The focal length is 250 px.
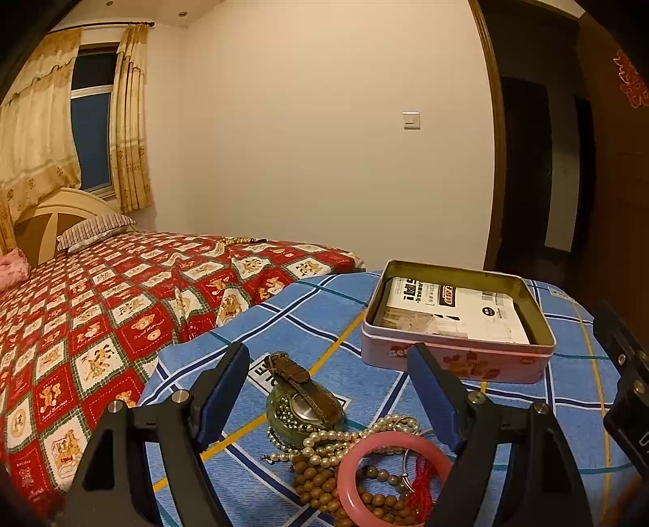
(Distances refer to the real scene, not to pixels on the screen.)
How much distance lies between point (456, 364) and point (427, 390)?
0.459ft

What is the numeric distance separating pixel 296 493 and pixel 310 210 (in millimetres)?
1536

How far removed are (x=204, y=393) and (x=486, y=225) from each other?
1.405 metres

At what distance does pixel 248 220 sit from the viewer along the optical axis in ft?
5.908

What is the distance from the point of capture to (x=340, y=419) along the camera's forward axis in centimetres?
15.7

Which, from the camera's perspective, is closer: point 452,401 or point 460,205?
point 452,401

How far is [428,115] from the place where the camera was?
1.004 m

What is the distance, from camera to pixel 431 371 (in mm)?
86

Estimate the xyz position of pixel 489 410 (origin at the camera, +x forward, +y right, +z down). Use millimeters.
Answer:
(61, 54, 43)

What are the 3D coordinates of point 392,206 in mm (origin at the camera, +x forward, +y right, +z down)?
(1310, 360, -404)

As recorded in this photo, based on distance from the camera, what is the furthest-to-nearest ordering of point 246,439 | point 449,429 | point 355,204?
point 355,204 > point 246,439 > point 449,429

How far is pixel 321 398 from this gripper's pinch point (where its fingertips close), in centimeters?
6.2

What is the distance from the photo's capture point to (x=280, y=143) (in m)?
1.427

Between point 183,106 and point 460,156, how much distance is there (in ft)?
7.556

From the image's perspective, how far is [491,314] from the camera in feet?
0.912

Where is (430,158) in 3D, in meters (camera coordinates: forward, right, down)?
(1.105, 0.534, -0.628)

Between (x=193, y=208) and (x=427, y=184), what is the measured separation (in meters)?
1.980

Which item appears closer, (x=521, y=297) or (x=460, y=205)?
(x=521, y=297)

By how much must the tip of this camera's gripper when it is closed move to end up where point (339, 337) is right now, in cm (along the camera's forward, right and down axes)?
(13.8, 1.4, 2.9)

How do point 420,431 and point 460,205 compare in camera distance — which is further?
point 460,205

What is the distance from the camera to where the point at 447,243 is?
1255 mm

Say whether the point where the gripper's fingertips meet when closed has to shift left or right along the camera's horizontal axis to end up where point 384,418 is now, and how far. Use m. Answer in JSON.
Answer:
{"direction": "right", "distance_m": 0.045}

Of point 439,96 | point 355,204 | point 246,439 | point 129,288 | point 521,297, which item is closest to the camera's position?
point 246,439

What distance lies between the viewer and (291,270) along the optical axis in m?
0.467

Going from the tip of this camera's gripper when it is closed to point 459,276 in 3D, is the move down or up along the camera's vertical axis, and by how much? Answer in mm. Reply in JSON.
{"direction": "up", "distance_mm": 39}

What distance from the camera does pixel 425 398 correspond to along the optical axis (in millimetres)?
87

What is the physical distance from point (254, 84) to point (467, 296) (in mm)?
1840
